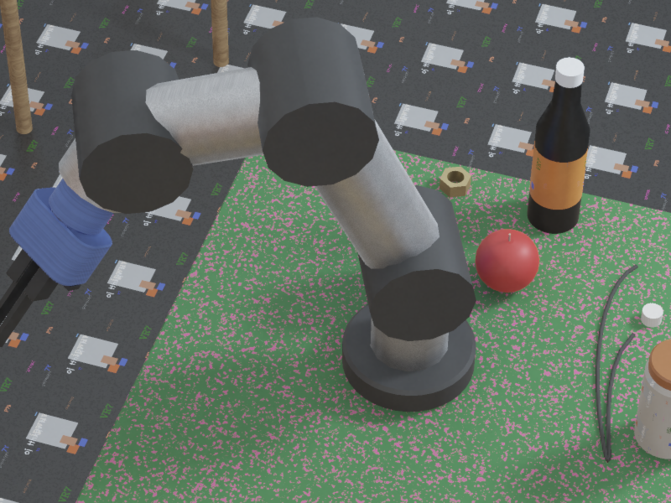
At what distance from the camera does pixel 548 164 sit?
2.49m

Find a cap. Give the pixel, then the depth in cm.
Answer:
(652, 315), 245.9 cm

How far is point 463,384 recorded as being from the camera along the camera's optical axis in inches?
94.03

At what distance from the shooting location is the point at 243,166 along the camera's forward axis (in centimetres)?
263.2

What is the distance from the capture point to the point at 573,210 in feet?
8.35

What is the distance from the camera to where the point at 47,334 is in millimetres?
3569

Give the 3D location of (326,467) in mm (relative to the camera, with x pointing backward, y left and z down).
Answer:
(-2330, 9, 225)

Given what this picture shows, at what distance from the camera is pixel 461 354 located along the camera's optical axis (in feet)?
7.84

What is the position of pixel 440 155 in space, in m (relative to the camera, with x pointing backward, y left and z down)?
(-3.857, -0.182, -0.166)

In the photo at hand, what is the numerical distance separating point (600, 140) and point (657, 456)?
160.9 centimetres

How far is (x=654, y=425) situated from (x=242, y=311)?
1.571 ft

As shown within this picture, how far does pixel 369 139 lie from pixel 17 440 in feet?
4.88

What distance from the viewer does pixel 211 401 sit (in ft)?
7.84

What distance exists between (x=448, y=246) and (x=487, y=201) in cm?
34.0

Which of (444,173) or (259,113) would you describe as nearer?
(259,113)

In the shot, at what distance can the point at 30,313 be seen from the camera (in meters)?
3.60

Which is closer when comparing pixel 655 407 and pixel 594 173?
pixel 655 407
